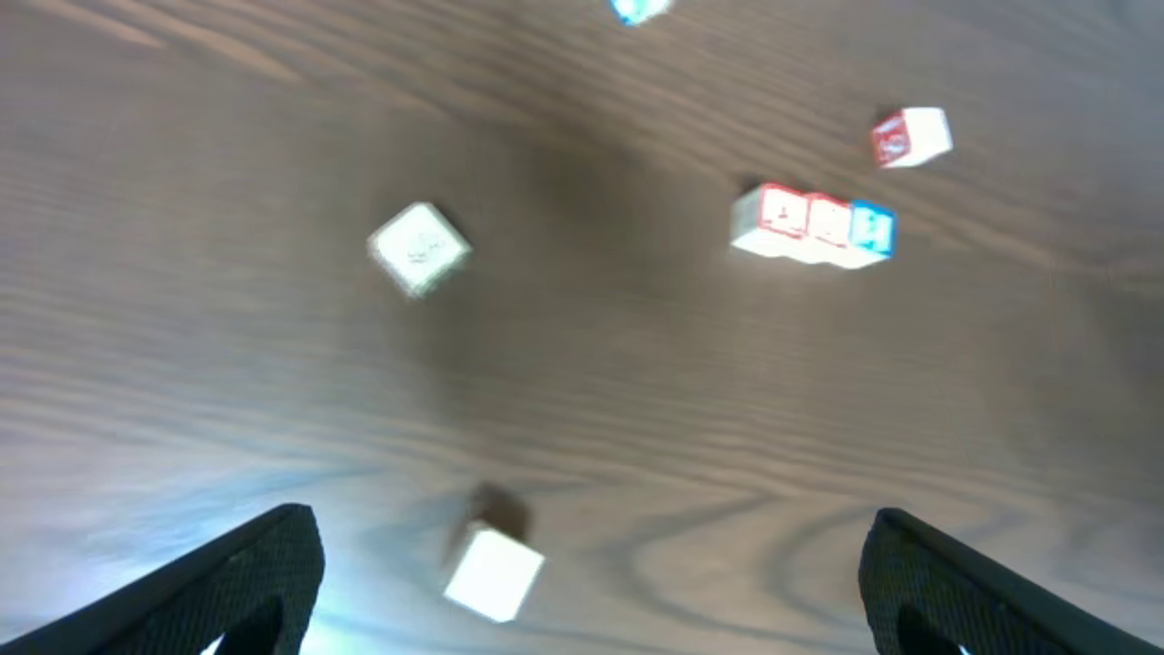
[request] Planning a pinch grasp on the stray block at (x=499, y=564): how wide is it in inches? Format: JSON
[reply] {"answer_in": 1.3}
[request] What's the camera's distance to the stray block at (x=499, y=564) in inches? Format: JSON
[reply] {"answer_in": 10.1}
